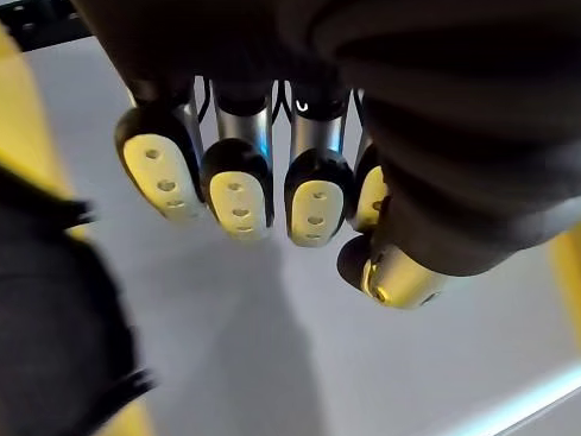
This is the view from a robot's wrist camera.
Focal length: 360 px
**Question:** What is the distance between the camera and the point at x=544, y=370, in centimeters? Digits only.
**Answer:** 74.5

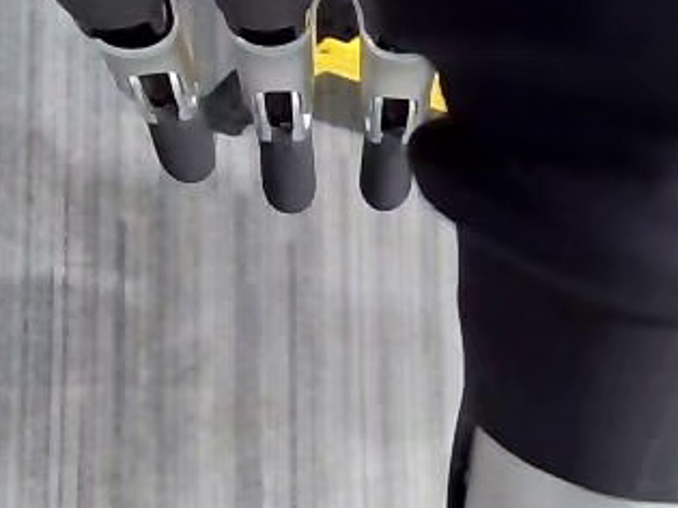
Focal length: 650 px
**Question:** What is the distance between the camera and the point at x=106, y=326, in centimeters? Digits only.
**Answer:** 63.2

